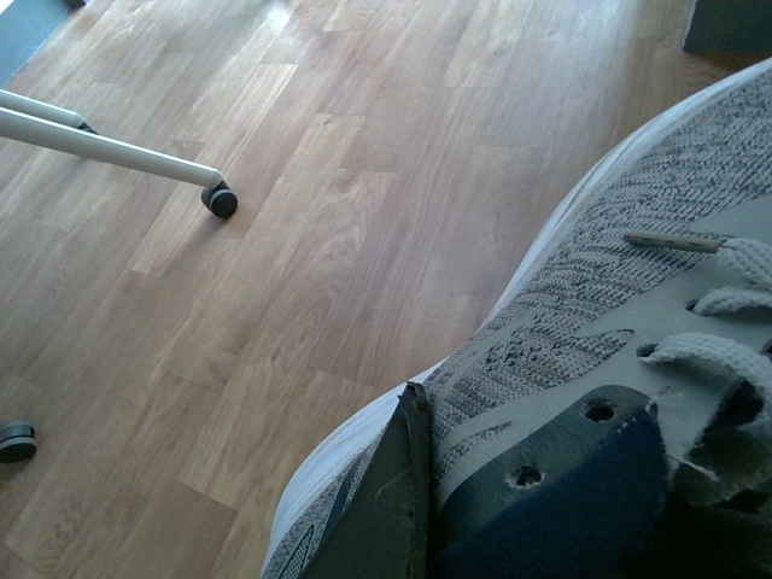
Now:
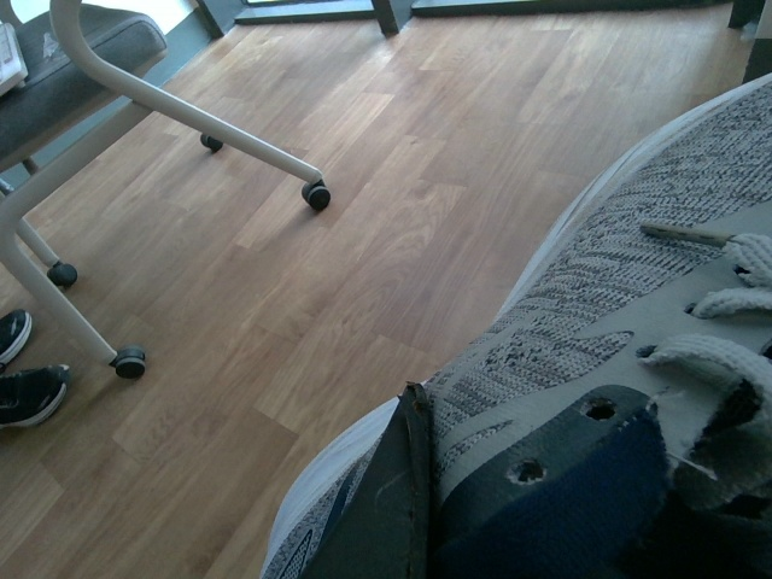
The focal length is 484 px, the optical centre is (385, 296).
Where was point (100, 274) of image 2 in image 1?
out of view
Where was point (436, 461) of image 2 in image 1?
on the gripper
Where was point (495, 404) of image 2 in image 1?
on the gripper
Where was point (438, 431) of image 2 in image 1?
on the gripper
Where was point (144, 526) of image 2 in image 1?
out of view
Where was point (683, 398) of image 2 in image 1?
on the gripper
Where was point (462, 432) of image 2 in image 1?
on the gripper
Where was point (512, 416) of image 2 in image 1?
on the gripper
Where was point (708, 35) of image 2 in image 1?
out of view
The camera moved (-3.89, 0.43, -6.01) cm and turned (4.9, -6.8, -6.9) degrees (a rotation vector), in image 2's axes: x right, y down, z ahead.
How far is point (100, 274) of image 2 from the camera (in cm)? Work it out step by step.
Match in image 1: out of view, so can't triangulate
Depth ≈ 113.6 cm
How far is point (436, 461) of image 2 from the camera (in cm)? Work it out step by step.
Match in image 1: it moves with the camera, so can't triangulate
Depth ≈ 8.1 cm
